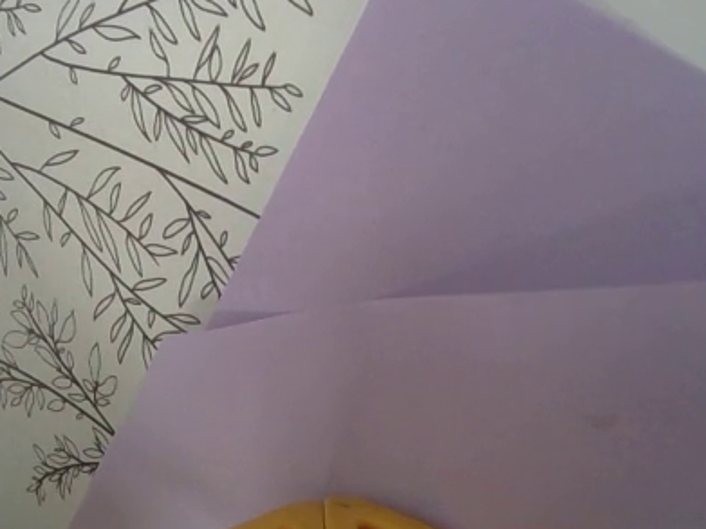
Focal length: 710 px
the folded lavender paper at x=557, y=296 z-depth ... 76 mm
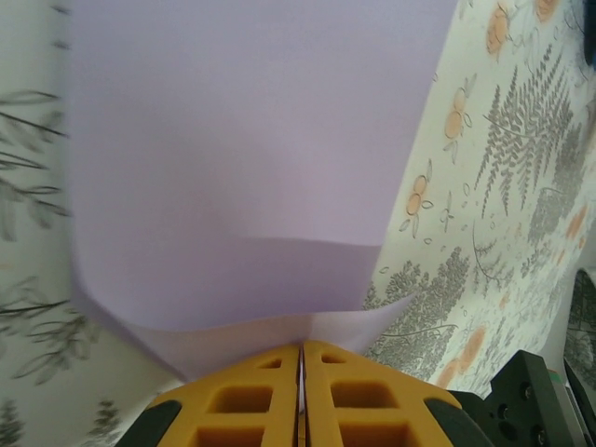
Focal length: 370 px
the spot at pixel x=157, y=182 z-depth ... 73 mm
